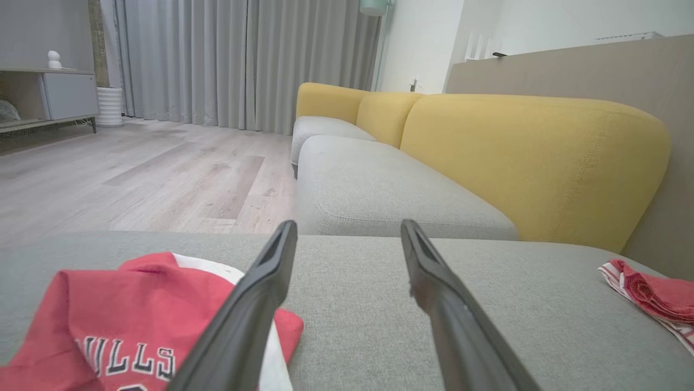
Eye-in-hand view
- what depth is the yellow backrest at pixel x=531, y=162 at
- 72.1 cm
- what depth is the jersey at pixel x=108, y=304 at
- 15.4 cm
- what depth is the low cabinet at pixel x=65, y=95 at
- 178.9 cm
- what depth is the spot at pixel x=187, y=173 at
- 160.2 cm
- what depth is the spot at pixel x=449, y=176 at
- 108.4 cm
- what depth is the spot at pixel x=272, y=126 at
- 339.8 cm
